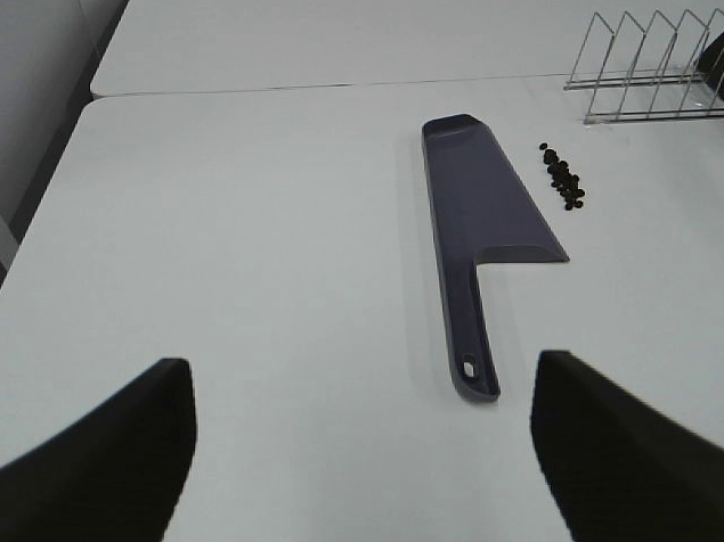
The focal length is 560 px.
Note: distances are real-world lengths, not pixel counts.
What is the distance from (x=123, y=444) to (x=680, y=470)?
0.079 meters

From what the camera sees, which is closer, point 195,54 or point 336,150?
point 336,150

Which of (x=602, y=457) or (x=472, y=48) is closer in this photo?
(x=602, y=457)

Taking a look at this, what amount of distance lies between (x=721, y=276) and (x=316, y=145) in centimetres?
40.6

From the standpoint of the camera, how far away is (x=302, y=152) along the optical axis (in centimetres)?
60.6

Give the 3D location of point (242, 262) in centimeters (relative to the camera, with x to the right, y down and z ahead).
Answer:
(-10.6, -0.8, 49.7)

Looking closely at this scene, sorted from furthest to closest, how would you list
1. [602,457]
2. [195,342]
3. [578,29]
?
[578,29] → [195,342] → [602,457]

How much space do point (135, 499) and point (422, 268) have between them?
1.351ft

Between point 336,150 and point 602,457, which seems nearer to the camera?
point 602,457

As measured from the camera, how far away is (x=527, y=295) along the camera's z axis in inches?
18.64

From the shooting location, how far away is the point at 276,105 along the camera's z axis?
0.668 m

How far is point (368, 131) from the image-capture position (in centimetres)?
63.3

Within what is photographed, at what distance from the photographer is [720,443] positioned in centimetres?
38.4

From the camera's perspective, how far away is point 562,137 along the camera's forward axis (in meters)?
0.629

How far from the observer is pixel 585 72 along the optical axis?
727 millimetres

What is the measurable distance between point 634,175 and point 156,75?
0.578 m

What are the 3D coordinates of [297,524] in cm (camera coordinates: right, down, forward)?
(-3.9, 15.3, 35.0)

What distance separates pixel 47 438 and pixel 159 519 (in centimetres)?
34.1

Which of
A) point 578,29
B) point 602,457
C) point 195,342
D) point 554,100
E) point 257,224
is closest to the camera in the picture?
point 602,457

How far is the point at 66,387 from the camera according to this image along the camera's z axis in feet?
1.356

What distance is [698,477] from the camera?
0.074 m

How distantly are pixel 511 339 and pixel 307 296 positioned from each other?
0.549 ft

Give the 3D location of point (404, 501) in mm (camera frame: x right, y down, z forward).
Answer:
(26, 143, 358)
